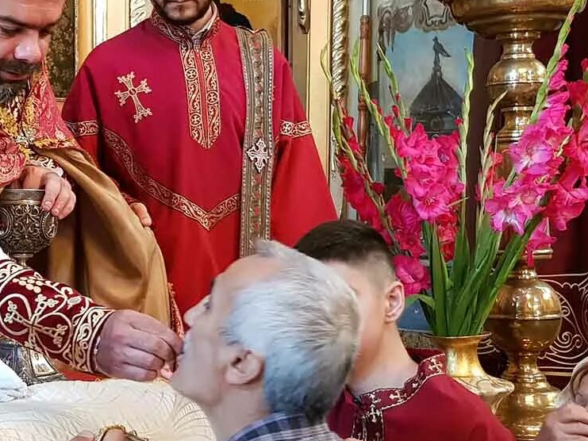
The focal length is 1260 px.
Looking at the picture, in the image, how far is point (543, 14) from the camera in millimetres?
3974

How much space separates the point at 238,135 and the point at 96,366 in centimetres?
158

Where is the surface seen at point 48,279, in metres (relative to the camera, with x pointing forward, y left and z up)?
(2.49, 0.49, -0.12)

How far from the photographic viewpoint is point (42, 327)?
2155 millimetres

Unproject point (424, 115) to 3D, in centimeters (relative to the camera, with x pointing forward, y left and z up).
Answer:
(636, -64, 52)

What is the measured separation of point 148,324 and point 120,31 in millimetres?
4125

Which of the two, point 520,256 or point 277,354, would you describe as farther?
point 520,256

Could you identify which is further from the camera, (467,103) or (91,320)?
(467,103)

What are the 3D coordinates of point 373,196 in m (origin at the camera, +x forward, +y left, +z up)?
(3.59, -0.22, 0.07)

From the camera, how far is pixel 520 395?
3879 millimetres

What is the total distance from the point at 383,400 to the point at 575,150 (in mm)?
1387

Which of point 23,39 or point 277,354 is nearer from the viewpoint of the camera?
point 277,354

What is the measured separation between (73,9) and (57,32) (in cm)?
15

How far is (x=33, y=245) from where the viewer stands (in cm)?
244

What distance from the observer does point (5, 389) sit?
7.20 ft

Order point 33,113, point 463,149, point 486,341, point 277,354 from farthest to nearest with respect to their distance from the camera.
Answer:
point 486,341
point 463,149
point 33,113
point 277,354

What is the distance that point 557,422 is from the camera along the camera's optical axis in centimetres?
284

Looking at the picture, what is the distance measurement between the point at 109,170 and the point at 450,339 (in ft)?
3.54

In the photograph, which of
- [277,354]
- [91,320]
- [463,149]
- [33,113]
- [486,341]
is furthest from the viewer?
[486,341]

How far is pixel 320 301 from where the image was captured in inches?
70.3

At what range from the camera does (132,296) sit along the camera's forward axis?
2642mm

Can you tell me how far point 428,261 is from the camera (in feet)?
12.4

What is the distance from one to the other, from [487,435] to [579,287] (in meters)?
3.20
